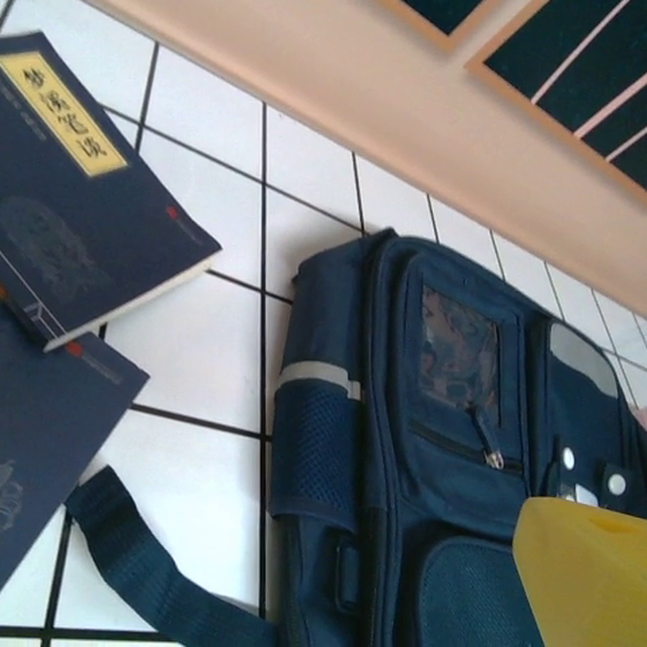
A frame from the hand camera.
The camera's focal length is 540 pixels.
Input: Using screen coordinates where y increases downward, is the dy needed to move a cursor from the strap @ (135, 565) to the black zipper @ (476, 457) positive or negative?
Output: negative
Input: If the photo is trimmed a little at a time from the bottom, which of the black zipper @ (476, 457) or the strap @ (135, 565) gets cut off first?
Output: the strap
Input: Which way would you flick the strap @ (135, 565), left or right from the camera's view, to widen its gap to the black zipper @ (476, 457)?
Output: left
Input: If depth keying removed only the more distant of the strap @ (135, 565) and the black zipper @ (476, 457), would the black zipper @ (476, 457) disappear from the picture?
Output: yes
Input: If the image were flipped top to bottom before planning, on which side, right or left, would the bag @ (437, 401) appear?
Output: right
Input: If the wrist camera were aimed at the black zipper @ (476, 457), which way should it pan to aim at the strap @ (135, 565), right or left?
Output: left
